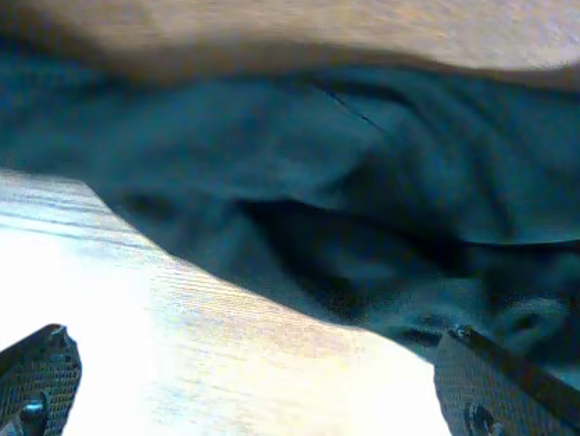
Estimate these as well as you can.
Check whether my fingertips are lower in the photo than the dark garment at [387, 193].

yes

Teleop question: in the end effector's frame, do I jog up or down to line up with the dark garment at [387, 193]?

down

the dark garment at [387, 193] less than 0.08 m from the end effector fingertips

no

